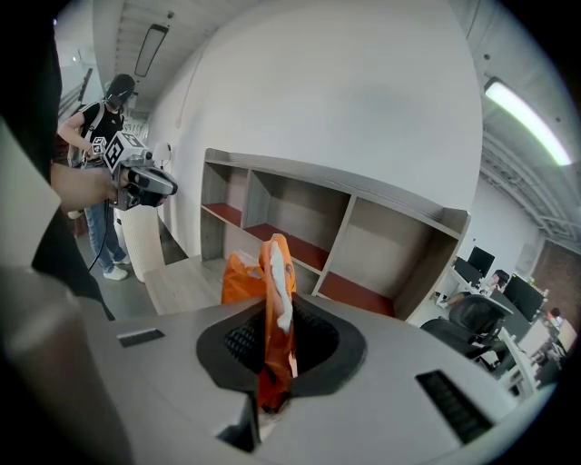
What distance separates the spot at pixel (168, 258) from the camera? Approx. 1190 mm.
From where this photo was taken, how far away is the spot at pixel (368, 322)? Approx. 58 mm.
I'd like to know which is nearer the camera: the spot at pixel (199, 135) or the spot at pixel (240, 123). The spot at pixel (240, 123).
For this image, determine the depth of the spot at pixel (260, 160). Approx. 522 mm.
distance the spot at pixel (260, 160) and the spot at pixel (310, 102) Approx. 294 mm.
